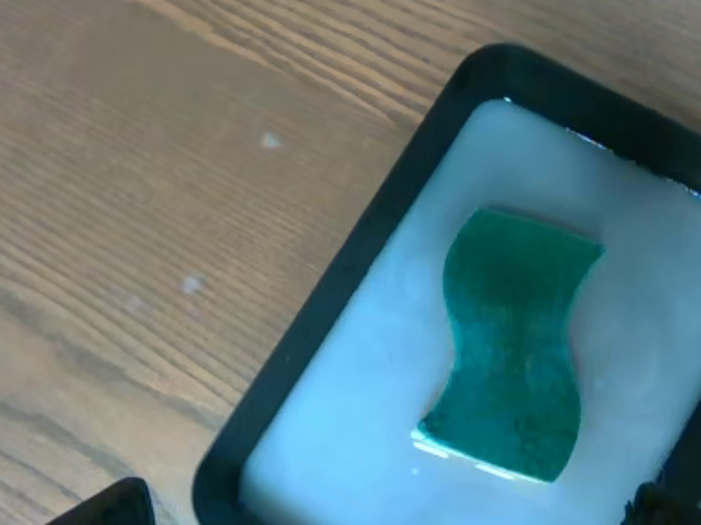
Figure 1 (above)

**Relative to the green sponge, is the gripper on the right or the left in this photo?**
left

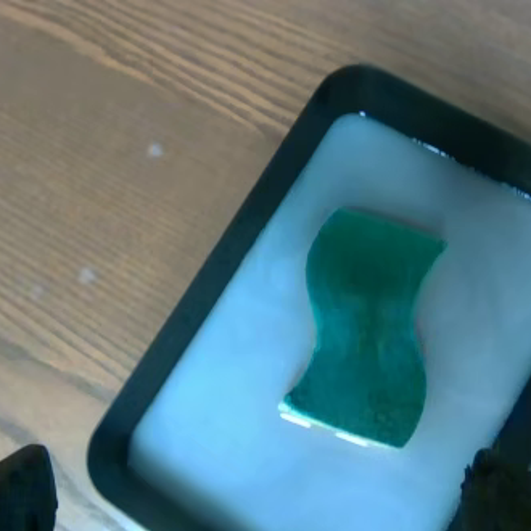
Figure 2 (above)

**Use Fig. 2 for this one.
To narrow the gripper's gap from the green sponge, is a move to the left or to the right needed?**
right

